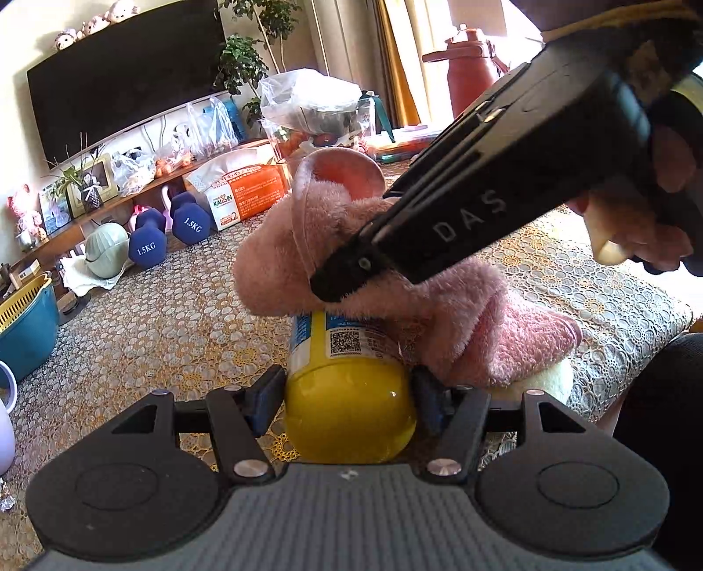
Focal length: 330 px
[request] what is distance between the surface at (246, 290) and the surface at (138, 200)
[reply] approx. 1760 mm
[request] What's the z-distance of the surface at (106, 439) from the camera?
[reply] approx. 57 mm
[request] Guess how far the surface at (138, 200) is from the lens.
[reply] approx. 1463 mm
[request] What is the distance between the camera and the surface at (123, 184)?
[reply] approx. 1276 mm
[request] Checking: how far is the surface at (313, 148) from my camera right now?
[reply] approx. 543 mm
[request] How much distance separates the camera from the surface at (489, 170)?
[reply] approx. 69 mm
